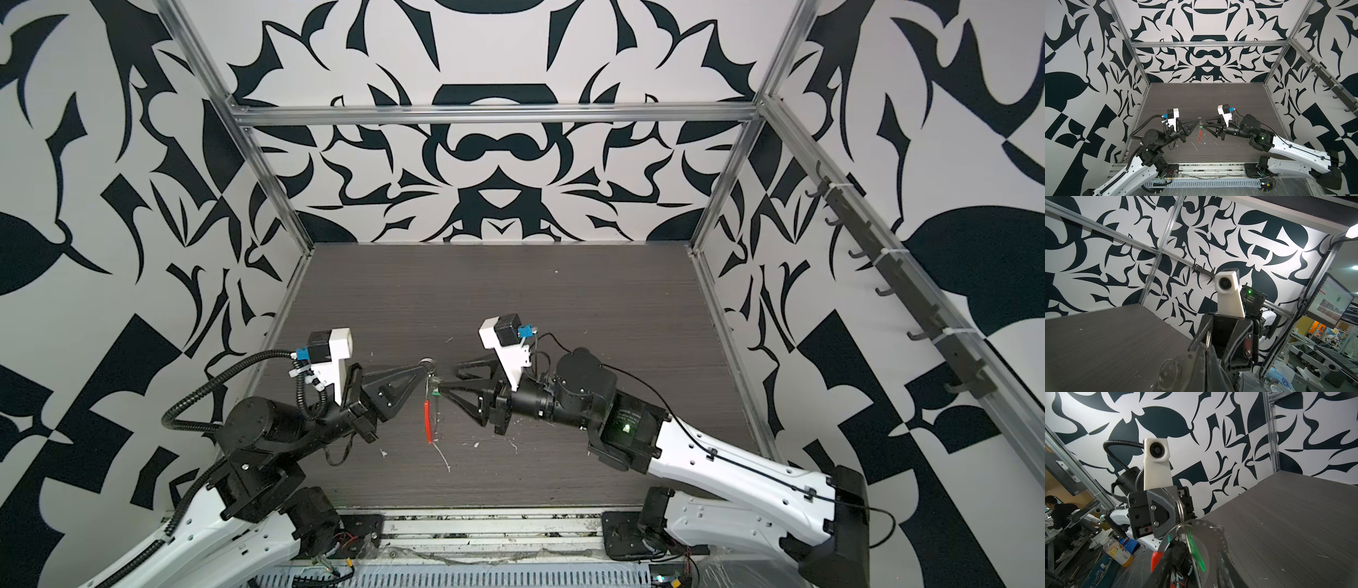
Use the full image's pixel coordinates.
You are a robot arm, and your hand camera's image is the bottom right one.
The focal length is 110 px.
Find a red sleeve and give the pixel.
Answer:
[1155,557]

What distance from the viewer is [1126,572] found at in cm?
59.5

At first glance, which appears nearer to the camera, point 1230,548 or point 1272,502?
point 1230,548

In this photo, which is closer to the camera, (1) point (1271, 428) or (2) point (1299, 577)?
(2) point (1299, 577)

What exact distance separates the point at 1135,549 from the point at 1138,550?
0.133 feet

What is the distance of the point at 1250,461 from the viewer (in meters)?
0.73

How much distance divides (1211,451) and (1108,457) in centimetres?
53.5

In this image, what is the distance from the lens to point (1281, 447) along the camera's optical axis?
68.7 centimetres

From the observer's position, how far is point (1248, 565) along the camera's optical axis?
1.257ft

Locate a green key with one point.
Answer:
(1195, 551)

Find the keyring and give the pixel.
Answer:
(1214,533)

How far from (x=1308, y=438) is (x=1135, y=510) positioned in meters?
0.80

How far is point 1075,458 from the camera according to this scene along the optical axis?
507 millimetres

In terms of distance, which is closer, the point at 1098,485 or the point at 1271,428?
the point at 1098,485

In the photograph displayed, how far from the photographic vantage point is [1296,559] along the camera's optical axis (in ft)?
1.12

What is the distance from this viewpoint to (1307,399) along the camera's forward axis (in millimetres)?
484

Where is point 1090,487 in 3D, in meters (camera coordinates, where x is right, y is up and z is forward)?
(-0.509, 0.016, 0.541)

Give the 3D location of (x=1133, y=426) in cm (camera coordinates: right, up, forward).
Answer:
(-28.2, 28.5, 51.5)

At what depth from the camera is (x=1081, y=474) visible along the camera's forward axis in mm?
516

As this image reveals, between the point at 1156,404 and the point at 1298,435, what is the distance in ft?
2.40
